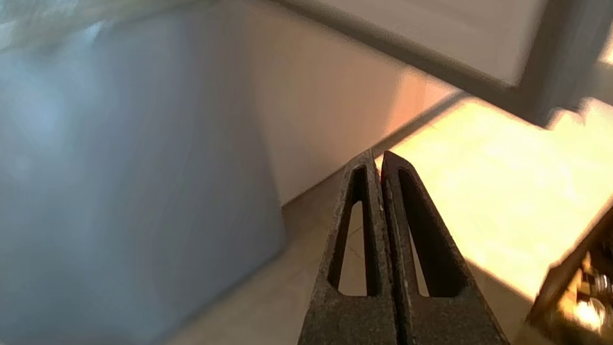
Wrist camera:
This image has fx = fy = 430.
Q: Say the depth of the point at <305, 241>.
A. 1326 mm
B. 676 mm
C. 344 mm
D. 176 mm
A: A.
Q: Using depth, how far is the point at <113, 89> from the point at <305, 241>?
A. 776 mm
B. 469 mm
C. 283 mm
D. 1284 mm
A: A.
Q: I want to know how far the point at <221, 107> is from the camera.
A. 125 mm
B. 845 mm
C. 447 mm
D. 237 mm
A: B.
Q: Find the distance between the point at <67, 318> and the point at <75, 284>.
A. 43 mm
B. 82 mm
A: B.
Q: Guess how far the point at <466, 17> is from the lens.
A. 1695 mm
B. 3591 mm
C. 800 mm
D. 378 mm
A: D.
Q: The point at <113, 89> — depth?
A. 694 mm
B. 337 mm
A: A.
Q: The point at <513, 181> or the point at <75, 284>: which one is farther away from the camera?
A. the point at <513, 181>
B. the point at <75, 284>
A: A.
